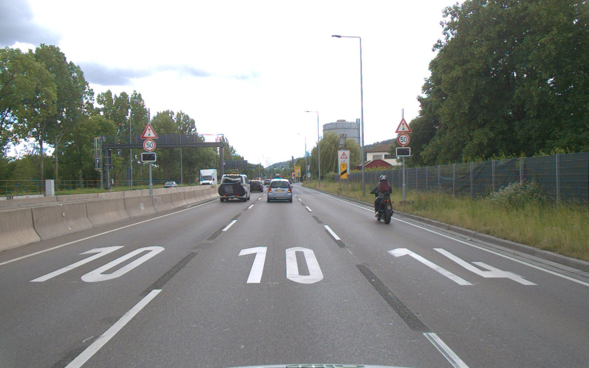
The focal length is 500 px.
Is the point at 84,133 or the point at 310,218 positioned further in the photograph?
the point at 84,133

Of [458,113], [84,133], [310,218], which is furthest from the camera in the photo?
[84,133]

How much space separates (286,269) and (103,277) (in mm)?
2959

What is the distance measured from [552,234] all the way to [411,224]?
20.9 feet

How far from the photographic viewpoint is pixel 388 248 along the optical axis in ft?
36.1

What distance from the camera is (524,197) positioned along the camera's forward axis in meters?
17.0

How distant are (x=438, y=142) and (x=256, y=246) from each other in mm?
25274

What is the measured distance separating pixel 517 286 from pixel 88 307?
5857 mm

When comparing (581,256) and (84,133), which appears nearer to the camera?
(581,256)

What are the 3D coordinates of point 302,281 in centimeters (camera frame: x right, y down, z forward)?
(5, 146, 751)

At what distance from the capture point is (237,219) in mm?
19358

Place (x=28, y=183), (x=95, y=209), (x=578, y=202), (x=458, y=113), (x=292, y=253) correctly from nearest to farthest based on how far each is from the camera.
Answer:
(x=292, y=253) < (x=578, y=202) < (x=95, y=209) < (x=458, y=113) < (x=28, y=183)

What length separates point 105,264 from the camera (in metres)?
8.87

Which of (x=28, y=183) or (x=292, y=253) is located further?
(x=28, y=183)

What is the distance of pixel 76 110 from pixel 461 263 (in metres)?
61.2

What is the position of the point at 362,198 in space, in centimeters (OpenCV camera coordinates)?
(435, 114, 3420)

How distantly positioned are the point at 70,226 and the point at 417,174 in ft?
80.3

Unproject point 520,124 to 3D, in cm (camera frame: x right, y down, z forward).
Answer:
(1458, -355, 3267)

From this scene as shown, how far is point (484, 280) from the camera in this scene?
25.3ft

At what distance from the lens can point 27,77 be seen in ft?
158

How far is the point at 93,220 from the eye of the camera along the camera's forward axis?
51.7ft

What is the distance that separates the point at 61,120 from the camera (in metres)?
59.3

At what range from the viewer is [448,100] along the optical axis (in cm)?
3125
